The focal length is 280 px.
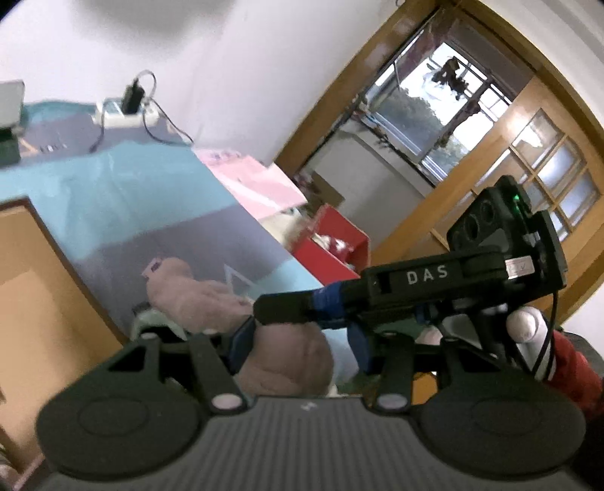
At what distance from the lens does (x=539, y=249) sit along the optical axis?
0.131 m

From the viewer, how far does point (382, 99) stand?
211.0cm

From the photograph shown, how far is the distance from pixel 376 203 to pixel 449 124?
3.281 feet

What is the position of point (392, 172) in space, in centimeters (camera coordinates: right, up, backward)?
(74.8, 69.4, -238.7)

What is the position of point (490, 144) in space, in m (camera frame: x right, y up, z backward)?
(0.937, 0.545, -1.162)

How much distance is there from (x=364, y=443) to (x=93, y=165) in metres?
0.530

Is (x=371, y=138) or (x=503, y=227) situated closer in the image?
(x=503, y=227)

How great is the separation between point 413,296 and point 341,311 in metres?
0.038

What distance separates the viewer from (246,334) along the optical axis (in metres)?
0.123

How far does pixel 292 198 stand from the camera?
2.969 ft

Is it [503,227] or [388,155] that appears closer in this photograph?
[503,227]

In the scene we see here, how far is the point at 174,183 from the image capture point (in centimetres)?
49.3

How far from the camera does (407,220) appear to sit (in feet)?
5.140

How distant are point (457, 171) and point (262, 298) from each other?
150.9 centimetres

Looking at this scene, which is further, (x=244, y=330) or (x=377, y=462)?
(x=244, y=330)

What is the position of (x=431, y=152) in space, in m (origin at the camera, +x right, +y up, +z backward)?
(1.039, 0.828, -2.126)

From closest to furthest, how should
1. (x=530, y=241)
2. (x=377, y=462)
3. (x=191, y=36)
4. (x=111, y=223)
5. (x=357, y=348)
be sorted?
(x=377, y=462)
(x=357, y=348)
(x=530, y=241)
(x=111, y=223)
(x=191, y=36)

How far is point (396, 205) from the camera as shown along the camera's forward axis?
96.51 inches

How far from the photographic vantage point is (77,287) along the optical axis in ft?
0.548

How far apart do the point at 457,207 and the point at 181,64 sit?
1446mm

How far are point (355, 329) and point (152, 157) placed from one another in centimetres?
55.6

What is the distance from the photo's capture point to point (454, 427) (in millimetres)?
45

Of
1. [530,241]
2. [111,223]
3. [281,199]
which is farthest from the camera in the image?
[281,199]
